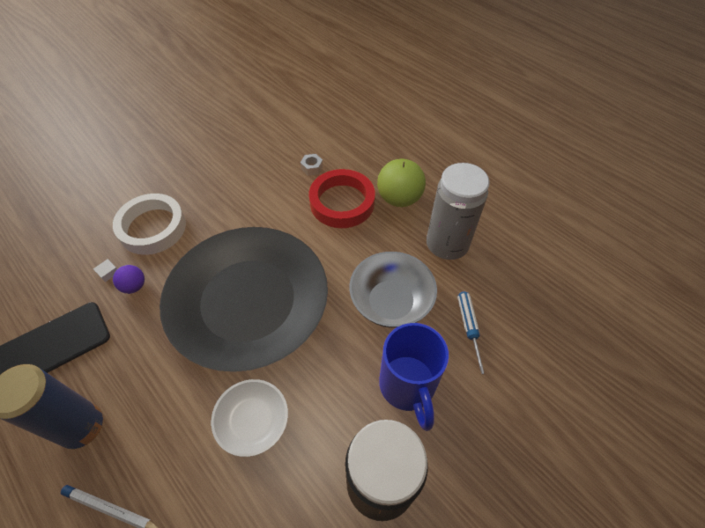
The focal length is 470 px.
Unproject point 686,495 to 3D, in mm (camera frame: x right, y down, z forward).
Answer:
(367, 255, 514)

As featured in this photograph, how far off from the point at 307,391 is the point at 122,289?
28.9 cm

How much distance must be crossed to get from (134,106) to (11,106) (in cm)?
23.2

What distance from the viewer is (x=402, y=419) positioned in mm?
560

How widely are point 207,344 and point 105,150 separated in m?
0.444

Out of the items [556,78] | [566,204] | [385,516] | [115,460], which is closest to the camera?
[385,516]

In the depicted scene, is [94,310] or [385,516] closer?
[385,516]

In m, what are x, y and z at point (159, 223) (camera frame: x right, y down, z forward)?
(-0.301, -0.064, 0.728)

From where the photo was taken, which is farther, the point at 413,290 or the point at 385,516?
the point at 413,290

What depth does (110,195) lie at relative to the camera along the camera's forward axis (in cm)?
76.0

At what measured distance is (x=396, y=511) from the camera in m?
0.431

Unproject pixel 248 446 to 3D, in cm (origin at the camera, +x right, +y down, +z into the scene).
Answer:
(-12.0, 21.0, 53.7)

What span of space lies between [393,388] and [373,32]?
2.685 ft

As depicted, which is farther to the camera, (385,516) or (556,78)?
(556,78)

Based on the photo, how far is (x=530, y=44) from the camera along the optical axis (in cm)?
99.6

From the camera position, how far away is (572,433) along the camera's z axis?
21.69 inches

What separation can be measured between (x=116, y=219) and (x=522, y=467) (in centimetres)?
64.4

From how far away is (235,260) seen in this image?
68.2cm

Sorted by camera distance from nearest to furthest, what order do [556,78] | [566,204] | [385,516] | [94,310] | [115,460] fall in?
[385,516], [115,460], [94,310], [566,204], [556,78]

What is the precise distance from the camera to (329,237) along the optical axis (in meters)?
0.712

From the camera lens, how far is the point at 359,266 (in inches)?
25.10

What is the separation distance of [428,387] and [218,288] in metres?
0.326

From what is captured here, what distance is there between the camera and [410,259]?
0.648 m
